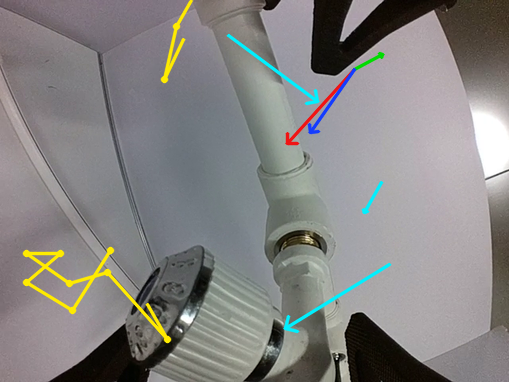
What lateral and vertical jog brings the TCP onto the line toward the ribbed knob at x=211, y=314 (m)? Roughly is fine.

left by 0.01 / up by 0.03

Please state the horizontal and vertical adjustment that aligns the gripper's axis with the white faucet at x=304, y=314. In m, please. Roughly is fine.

right by 0.02 / up by 0.00

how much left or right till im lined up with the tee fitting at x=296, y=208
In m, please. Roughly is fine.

right by 0.02

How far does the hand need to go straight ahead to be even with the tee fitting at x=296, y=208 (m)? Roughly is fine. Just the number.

0.06

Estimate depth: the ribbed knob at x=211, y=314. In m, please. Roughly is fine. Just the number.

0.06

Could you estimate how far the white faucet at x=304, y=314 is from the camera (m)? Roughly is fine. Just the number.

0.10

